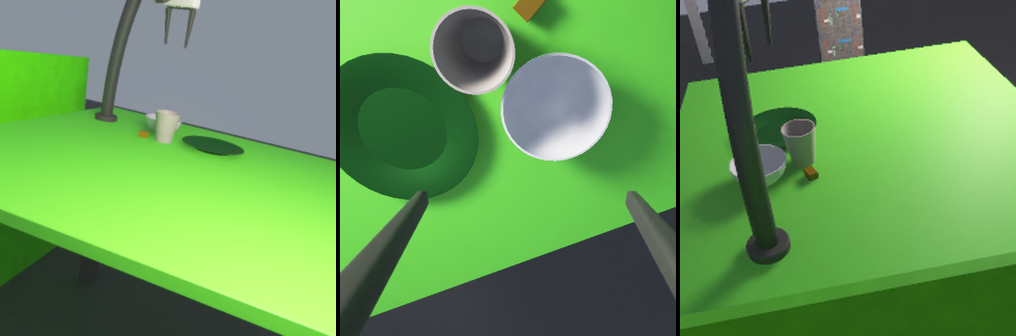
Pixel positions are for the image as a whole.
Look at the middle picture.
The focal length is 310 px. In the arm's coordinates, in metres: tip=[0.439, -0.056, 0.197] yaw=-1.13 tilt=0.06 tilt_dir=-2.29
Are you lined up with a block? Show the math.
Block: at (528, 7)
Spot straight below the gripper: (521, 70)
Offset right in the image ~ 0.009 m
Offset up in the image ~ 0.066 m
Image right, in the arm's axes = (cos(yaw), sin(yaw)) = (cos(-1.13), sin(-1.13)) = (0.427, -0.904)
Image up, in the arm's axes = (-sin(yaw), cos(yaw)) = (0.904, 0.427)
Move = offset right * image right + offset up * image up = 0.009 * (0.427, -0.904) + 0.066 * (0.904, 0.427) = (0.064, 0.020) m
New position = tip + move = (0.439, -0.056) + (0.064, 0.020) = (0.503, -0.036) m
Distance to move = sqrt(0.064**2 + 0.020**2) = 0.067 m
Lined up (within 0.02 m)? 0.067 >= 0.02, so no
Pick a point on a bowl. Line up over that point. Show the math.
Bowl: at (556, 106)
Spot straight below the gripper: (521, 70)
Offset right in the image ~ 0.049 m
Offset up in the image ~ -0.060 m
Image right, in the arm's axes = (cos(yaw), sin(yaw)) = (cos(-1.13), sin(-1.13)) = (0.427, -0.904)
Image up, in the arm's axes = (-sin(yaw), cos(yaw)) = (0.904, 0.427)
Move = offset right * image right + offset up * image up = 0.049 * (0.427, -0.904) + (-0.060) * (0.904, 0.427) = (-0.033, -0.070) m
New position = tip + move = (0.439, -0.056) + (-0.033, -0.070) = (0.406, -0.126) m
Distance to move = sqrt((-0.033)**2 + (-0.070)**2) = 0.077 m
Lined up to begin with (within 0.02 m)? 0.077 >= 0.02, so no
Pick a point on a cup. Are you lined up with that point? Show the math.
Cup: at (471, 50)
Spot straight below the gripper: (521, 70)
Offset right in the image ~ -0.063 m
Offset up in the image ~ 0.018 m
Image right, in the arm's axes = (cos(yaw), sin(yaw)) = (cos(-1.13), sin(-1.13)) = (0.427, -0.904)
Image up, in the arm's axes = (-sin(yaw), cos(yaw)) = (0.904, 0.427)
Move = offset right * image right + offset up * image up = -0.063 * (0.427, -0.904) + 0.018 * (0.904, 0.427) = (-0.011, 0.065) m
New position = tip + move = (0.439, -0.056) + (-0.011, 0.065) = (0.428, 0.009) m
Distance to move = sqrt((-0.011)**2 + 0.065**2) = 0.066 m
Lined up (within 0.02 m)? 0.066 >= 0.02, so no
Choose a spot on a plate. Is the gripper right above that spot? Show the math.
Plate: at (397, 126)
Spot straight below the gripper: (521, 70)
Offset right in the image ~ -0.181 m
Offset up in the image ~ -0.087 m
Image right, in the arm's axes = (cos(yaw), sin(yaw)) = (cos(-1.13), sin(-1.13)) = (0.427, -0.904)
Image up, in the arm's axes = (-sin(yaw), cos(yaw)) = (0.904, 0.427)
Move = offset right * image right + offset up * image up = -0.181 * (0.427, -0.904) + (-0.087) * (0.904, 0.427) = (-0.156, 0.126) m
New position = tip + move = (0.439, -0.056) + (-0.156, 0.126) = (0.283, 0.070) m
Distance to move = sqrt((-0.156)**2 + 0.126**2) = 0.201 m
Lined up (within 0.02 m)? 0.201 >= 0.02, so no
